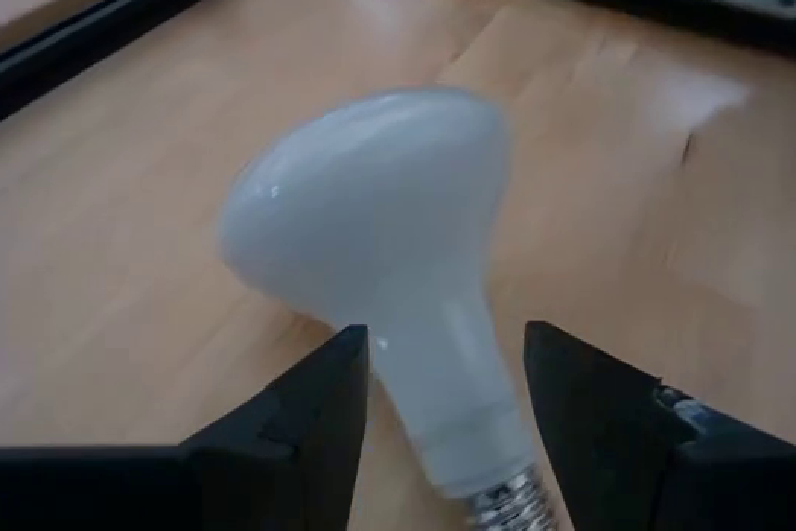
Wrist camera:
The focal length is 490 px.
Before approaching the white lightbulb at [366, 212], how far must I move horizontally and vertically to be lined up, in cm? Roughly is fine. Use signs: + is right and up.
[-2, 2]

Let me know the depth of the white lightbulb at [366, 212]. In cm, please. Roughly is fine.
13

